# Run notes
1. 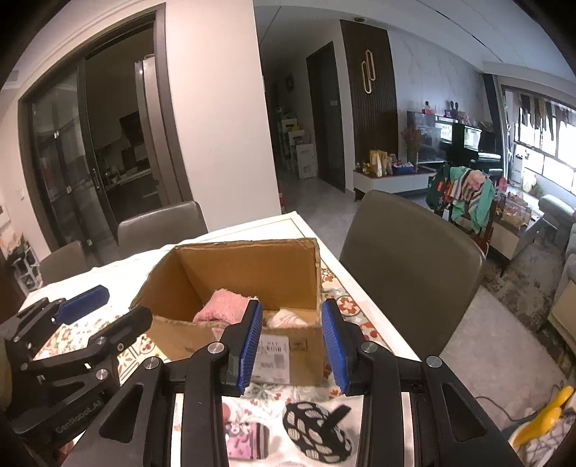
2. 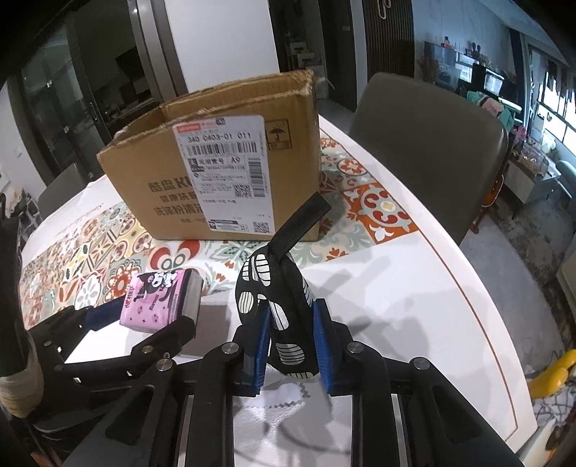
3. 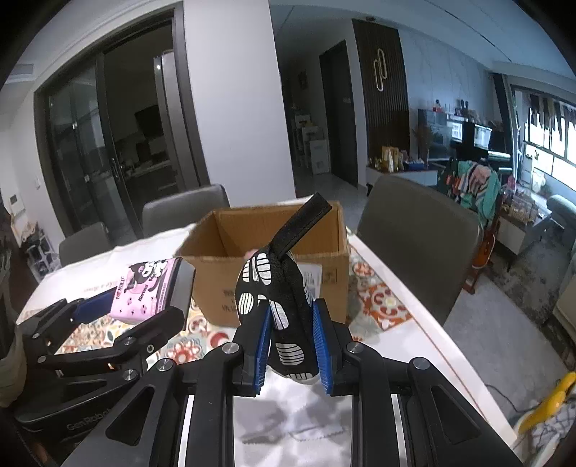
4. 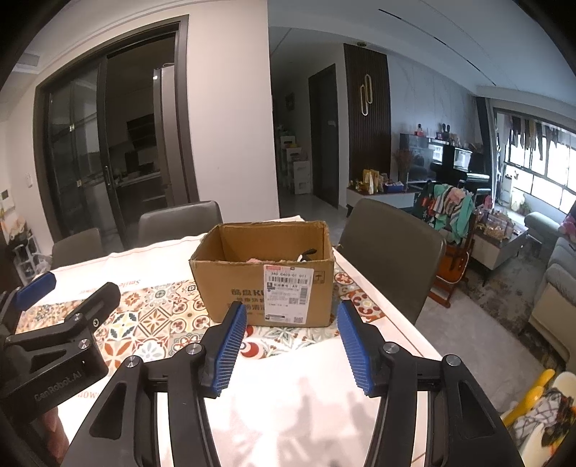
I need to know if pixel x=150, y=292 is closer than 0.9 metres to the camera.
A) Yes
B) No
A
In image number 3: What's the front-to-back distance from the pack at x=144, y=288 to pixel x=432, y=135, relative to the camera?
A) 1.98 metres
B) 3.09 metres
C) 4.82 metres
A
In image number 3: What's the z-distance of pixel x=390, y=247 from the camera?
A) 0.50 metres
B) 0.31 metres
A
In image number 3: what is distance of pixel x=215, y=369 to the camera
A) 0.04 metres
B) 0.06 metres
B
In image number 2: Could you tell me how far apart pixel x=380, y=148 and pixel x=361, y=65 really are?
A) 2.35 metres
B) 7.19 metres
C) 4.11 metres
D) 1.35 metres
A
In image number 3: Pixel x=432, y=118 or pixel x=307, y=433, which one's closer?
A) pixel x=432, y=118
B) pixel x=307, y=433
B
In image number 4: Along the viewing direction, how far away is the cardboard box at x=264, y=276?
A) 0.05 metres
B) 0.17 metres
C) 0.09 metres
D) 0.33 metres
D
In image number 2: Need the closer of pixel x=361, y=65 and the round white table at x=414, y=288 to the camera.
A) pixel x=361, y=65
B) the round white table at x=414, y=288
B
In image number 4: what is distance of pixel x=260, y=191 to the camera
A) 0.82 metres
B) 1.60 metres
B
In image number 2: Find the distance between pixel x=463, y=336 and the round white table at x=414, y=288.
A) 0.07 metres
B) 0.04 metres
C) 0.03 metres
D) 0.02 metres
A
